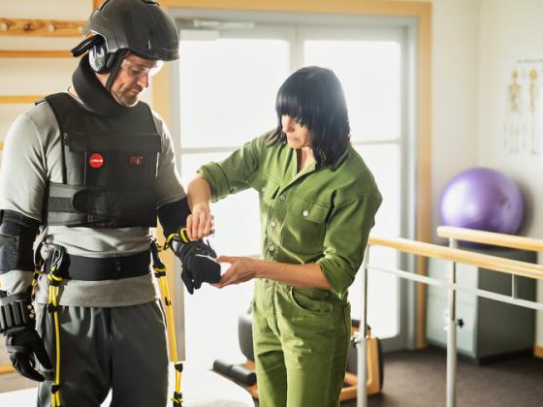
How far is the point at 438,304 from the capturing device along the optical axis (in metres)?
4.88

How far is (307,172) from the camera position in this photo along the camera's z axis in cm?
208

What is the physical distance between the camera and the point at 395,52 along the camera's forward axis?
4852 millimetres

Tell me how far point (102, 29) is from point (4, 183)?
0.45 metres

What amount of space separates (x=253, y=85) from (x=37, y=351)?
2.81 metres

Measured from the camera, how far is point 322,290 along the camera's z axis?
210 cm

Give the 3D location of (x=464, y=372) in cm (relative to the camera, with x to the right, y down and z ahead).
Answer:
(115, 101, 447)

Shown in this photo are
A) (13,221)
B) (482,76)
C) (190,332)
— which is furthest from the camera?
(482,76)

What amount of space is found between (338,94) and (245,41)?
2369 millimetres

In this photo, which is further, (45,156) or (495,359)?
(495,359)

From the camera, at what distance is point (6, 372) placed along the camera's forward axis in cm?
352

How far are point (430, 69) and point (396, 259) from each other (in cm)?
126

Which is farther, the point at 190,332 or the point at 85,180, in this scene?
the point at 190,332

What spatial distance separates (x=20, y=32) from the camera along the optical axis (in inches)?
133

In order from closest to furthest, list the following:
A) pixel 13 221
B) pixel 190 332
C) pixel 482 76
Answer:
pixel 13 221
pixel 190 332
pixel 482 76

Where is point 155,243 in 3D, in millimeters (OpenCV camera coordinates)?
(-315, 110, 2018)

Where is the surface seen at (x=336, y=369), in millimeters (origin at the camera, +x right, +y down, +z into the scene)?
(186, 472, 2122)

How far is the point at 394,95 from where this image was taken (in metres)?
4.88

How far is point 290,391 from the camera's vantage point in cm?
209

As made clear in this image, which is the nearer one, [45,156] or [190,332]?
[45,156]

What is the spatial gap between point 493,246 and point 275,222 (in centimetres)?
286

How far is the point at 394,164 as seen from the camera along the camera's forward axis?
494 cm

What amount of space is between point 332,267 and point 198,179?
490 millimetres
